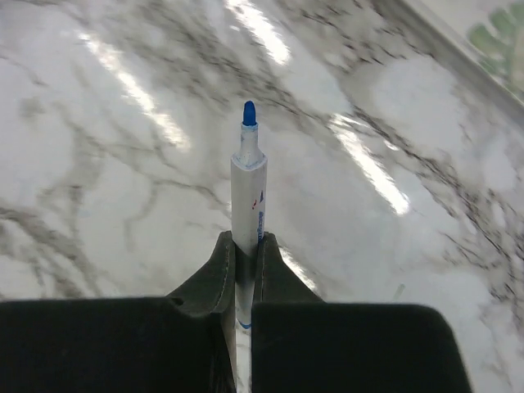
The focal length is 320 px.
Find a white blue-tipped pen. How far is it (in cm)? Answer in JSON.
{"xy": [248, 161], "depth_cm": 10.3}
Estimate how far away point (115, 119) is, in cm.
20.5
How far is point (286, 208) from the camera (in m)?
0.21
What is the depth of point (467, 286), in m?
0.21
